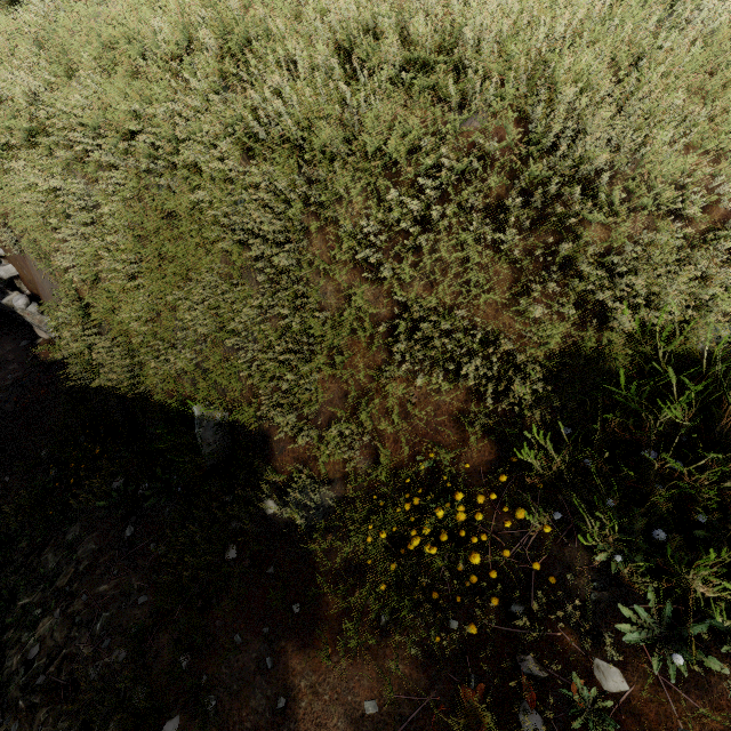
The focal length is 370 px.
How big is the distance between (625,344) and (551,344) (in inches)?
14.7

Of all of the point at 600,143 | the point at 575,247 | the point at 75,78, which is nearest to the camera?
the point at 600,143

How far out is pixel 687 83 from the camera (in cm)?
185

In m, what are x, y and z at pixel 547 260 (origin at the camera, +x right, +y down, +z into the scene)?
(1.04, -0.60, 2.08)

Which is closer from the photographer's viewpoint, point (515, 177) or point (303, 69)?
point (515, 177)

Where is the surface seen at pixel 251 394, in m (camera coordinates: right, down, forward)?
(-0.93, 0.24, 2.99)

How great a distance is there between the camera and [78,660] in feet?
8.39

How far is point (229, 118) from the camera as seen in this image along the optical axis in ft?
8.06

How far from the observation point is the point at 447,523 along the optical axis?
2135mm

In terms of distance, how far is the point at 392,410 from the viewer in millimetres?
2523

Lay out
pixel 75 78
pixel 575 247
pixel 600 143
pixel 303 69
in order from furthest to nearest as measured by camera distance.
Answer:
1. pixel 75 78
2. pixel 303 69
3. pixel 575 247
4. pixel 600 143

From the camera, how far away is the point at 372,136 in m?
2.12

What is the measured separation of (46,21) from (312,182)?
2836 mm

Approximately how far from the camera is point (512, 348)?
7.34 ft

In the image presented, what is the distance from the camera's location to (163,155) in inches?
102

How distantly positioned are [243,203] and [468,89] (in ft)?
5.17

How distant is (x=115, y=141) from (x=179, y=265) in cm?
93

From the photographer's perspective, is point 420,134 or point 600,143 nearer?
point 600,143

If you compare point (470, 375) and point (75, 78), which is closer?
point (470, 375)

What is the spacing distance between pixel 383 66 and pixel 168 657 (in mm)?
3853

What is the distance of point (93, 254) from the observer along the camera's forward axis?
3.42 meters

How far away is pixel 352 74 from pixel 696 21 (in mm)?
1811

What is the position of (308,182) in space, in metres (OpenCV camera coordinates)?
(-0.37, -1.21, 2.41)
